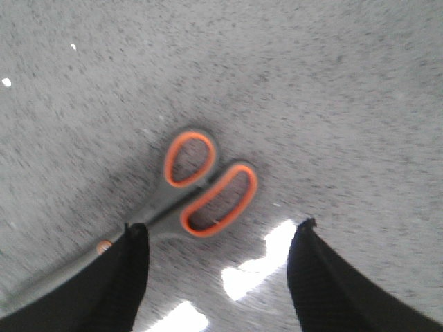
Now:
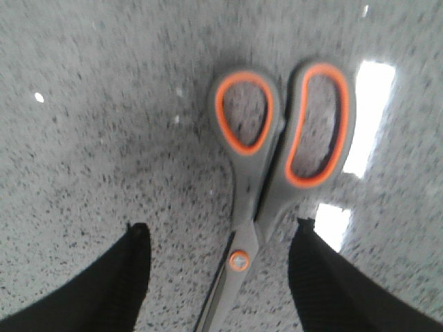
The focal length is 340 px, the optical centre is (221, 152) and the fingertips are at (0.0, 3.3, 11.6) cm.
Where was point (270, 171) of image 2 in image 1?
[173, 207]
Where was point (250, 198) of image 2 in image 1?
[149, 212]
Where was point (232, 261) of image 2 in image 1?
[99, 244]
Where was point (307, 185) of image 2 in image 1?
[188, 232]
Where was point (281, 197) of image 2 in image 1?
[168, 228]
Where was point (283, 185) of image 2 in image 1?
[174, 222]
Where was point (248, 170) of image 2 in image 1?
[161, 195]
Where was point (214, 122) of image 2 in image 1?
[167, 151]
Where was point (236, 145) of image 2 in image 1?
[168, 174]
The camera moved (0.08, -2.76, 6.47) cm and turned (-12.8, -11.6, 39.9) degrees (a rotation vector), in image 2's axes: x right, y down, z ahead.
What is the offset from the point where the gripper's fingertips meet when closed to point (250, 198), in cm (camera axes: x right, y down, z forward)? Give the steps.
Match in image 1: (149, 212)
Lens distortion: small
Corrected for the turn = (149, 212) rotated by (12.8, 11.6, -39.9) degrees = (243, 149)
Parallax in y = 149 − 198 = -49 px
Pixels from centre = 149 − 152 = -3 px
Depth = (focal length × move down − pixels from centre × move ahead) / parallax = (340 × (-2.76) − (-3) × 6.47) / (-49) = (-938.4 − (-19.41)) / (-49) = -918.99 / (-49) = 18.8 cm
Right of the camera = (x − centre x) × depth / focal length = (250 − 221) × 18.8 / 340 = 1.6 cm
Down from the camera = (y − centre y) × depth / focal length = (198 − 152) × 18.8 / 340 = 2.5 cm
Offset = (right, down, depth) − fingertips = (1.6, 2.5, 18.8) − (0.0, 3.3, 11.6) = (1.6, -0.8, 7.2) cm
Would the fingertips close on that exact spot? no
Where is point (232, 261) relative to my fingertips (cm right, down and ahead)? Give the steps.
Match in image 1: (99, 244)
Lens distortion: small
Corrected for the turn = (99, 244) rotated by (12.8, 11.6, -39.9) degrees = (226, 199)
Parallax in y = 199 − 261 = -62 px
Pixels from centre = 199 − 152 = 47 px
Depth = (focal length × move down − pixels from centre × move ahead) / parallax = (340 × (-2.76) − 47 × 6.47) / (-62) = (-938.4 − 304.09) / (-62) = -1242.49 / (-62) = 20.0 cm
Right of the camera = (x − centre x) × depth / focal length = (232 − 221) × 20.0 / 340 = 0.6 cm
Down from the camera = (y − centre y) × depth / focal length = (261 − 152) × 20.0 / 340 = 6.4 cm
Offset = (right, down, depth) − fingertips = (0.6, 6.4, 20.0) − (0.0, 3.3, 11.6) = (0.6, 3.1, 8.4) cm
Would the fingertips close on that exact spot? no
